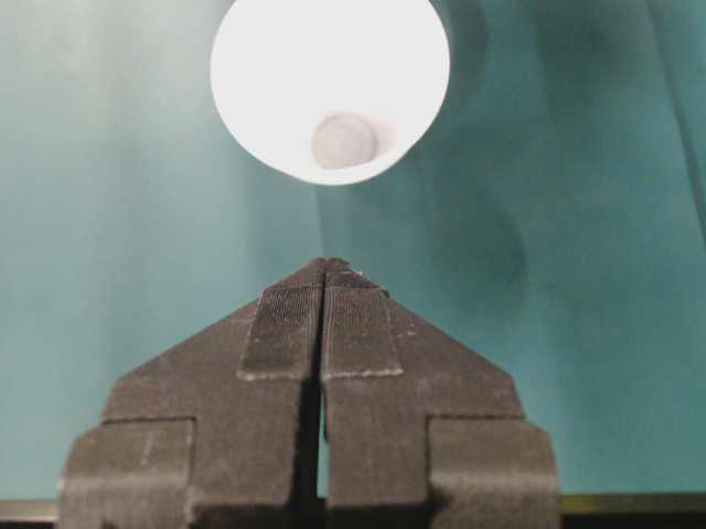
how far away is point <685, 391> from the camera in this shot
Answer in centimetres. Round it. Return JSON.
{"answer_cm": 28}

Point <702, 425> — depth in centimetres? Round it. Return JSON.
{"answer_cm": 28}

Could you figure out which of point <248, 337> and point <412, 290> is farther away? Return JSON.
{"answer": "point <412, 290>"}

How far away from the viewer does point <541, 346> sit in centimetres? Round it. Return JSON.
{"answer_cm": 29}

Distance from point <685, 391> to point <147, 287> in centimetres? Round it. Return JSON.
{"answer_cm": 22}

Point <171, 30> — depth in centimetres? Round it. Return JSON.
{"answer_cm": 32}

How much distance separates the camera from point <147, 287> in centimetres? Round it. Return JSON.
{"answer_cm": 30}

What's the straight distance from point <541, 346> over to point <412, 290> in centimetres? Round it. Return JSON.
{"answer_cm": 6}

